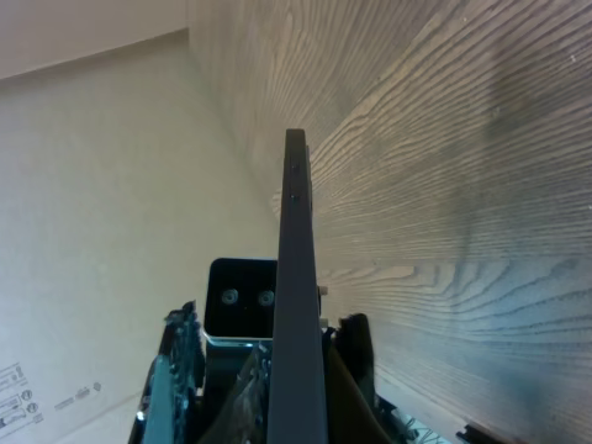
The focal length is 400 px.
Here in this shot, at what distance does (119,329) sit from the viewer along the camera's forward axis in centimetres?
75.7

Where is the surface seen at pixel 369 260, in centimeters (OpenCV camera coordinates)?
(9.2, 4.8, 49.7)

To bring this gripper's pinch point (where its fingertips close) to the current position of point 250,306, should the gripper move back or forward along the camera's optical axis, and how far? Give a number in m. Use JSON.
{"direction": "forward", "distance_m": 0.106}

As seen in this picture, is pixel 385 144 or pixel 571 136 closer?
pixel 571 136

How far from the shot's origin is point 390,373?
2.037ft

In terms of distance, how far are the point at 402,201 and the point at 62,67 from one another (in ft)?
2.41

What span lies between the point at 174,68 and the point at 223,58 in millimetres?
235

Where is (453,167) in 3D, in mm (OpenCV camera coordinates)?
(113, -39, 283)

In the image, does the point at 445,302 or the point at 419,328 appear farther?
the point at 419,328

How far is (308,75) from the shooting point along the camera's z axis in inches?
16.57

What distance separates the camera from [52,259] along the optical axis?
746mm

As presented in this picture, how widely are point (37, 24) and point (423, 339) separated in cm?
72.2

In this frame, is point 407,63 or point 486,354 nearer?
point 407,63

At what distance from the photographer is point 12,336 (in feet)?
2.35

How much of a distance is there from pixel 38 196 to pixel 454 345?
2.461ft

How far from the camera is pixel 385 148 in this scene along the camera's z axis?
35.3 centimetres

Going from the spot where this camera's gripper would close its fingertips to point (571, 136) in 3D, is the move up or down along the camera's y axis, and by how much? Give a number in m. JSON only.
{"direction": "up", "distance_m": 0.077}

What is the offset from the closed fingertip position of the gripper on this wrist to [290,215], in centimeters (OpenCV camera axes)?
(-0.4, -3.6, 1.0)

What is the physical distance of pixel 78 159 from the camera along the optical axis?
0.78 metres

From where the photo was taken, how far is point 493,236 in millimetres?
278

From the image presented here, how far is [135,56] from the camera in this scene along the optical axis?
82.4 centimetres

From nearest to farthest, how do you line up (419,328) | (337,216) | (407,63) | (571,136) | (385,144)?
(571,136)
(407,63)
(385,144)
(419,328)
(337,216)

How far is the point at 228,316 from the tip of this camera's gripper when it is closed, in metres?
0.11

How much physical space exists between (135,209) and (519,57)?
0.73 m

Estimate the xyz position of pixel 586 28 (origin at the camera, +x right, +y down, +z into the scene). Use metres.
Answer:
(0.126, -0.084, 0.168)

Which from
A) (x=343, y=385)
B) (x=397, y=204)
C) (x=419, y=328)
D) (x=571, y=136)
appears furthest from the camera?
(x=419, y=328)

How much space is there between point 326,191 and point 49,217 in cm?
54.9
